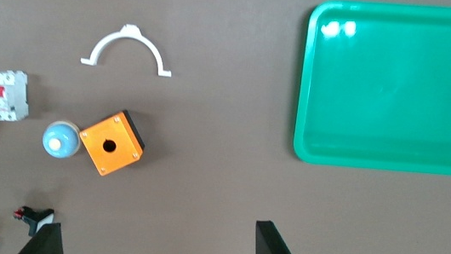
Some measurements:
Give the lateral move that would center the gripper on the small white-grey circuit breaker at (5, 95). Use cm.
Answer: left: 26.1
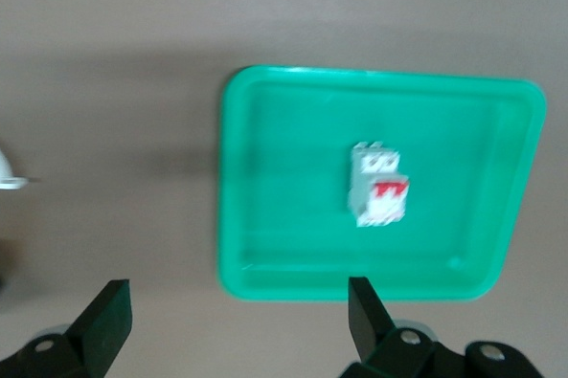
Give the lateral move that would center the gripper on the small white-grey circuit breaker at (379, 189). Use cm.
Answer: right: 12.2
